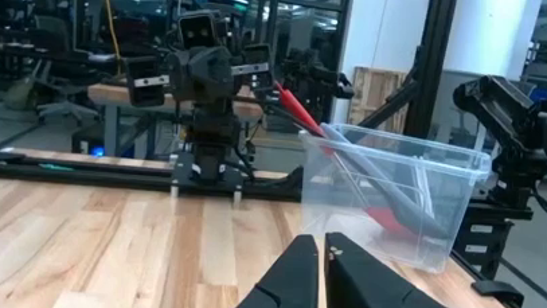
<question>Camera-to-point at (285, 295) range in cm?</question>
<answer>7.0 cm</answer>
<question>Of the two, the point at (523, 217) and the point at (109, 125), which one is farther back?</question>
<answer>The point at (109, 125)</answer>
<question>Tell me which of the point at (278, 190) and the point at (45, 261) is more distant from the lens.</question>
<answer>The point at (278, 190)</answer>
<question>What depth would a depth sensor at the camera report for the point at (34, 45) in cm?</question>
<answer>416.2 cm</answer>
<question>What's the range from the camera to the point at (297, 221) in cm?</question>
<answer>69.7 cm</answer>
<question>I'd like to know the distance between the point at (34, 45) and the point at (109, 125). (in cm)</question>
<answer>279.3 cm</answer>
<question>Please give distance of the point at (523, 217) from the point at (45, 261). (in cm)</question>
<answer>83.3 cm</answer>
